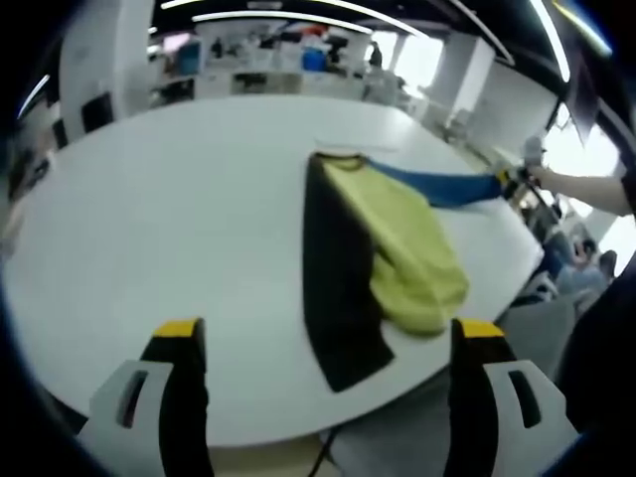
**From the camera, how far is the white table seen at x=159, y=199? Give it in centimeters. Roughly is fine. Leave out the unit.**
31

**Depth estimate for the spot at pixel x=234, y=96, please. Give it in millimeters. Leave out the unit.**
781

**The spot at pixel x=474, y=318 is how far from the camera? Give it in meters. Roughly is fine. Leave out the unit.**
0.28

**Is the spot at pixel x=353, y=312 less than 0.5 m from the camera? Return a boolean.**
True

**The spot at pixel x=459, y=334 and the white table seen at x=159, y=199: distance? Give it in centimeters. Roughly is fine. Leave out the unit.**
47

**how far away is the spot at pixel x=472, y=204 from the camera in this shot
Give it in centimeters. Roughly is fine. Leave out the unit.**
53

